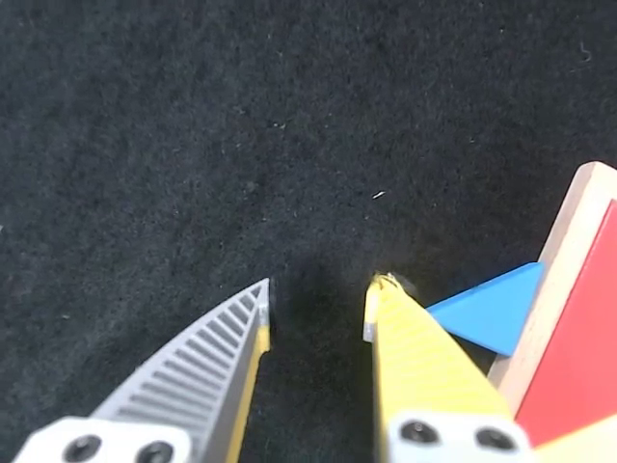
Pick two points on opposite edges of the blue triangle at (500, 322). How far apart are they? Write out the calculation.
Actual size ~ 2.5 cm
Edge pixels: (483, 282), (513, 351)
Size in the image = sqrt((513 - 483)**2 + (351 - 282)**2) = 75 px
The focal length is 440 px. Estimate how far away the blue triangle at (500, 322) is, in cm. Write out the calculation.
Depth = focal length * actual size / size in the image = 440 * 2.5 / 75 = 14.7 cm
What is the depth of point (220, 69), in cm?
14.6
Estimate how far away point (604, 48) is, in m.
0.159
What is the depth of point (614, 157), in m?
0.157
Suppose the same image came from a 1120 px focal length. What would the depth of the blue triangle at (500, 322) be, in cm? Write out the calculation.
Depth = focal length * actual size / size in the image = 1120 * 2.5 / 75 = 37.3 cm
